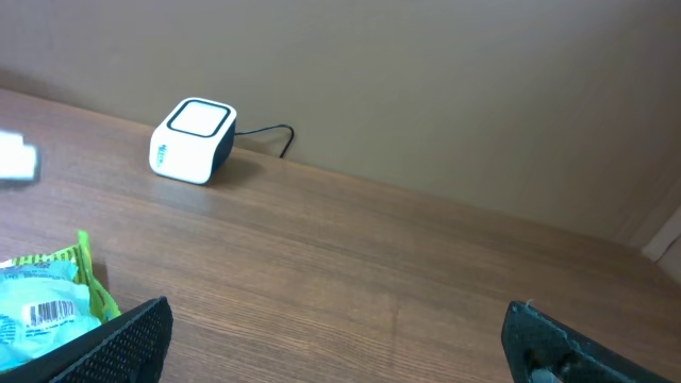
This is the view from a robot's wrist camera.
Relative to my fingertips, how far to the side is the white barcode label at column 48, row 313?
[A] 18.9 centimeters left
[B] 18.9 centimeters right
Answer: A
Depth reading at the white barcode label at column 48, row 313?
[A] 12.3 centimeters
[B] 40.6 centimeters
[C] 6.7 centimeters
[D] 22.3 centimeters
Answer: D
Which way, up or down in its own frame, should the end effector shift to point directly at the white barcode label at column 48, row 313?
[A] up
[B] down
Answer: B
